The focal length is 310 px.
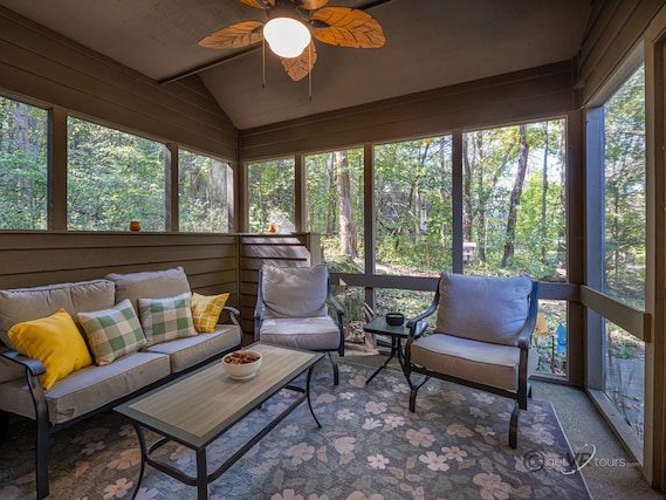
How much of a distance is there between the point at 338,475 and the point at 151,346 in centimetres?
163

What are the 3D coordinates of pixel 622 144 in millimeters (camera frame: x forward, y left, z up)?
(2233, -1946, 713)

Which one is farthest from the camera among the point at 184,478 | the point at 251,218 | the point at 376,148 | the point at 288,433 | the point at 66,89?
the point at 251,218

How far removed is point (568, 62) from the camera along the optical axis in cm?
274

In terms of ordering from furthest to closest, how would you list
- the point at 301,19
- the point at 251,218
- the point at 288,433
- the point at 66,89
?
1. the point at 251,218
2. the point at 66,89
3. the point at 288,433
4. the point at 301,19

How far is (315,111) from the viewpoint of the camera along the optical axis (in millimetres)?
3724

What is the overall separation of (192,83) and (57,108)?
1.53 m

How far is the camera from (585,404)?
8.25 feet

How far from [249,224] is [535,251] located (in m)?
3.23

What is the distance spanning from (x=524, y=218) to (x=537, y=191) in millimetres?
261

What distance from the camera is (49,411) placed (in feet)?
5.10

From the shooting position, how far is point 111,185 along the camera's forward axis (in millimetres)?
2786

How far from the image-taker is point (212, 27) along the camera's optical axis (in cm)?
267

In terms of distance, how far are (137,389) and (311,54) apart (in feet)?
8.15

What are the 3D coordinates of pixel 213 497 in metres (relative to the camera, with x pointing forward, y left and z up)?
(1.54, 0.60, -1.23)

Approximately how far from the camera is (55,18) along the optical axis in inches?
90.0

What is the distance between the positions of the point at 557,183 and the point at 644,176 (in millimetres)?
989

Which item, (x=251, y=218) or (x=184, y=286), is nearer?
(x=184, y=286)

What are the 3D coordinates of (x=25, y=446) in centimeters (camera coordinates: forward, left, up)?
(188, 194, -124)

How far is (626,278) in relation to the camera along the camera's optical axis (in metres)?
2.13

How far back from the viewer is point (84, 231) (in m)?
2.49

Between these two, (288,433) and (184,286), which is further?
(184,286)

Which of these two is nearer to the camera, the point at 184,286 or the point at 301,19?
the point at 301,19
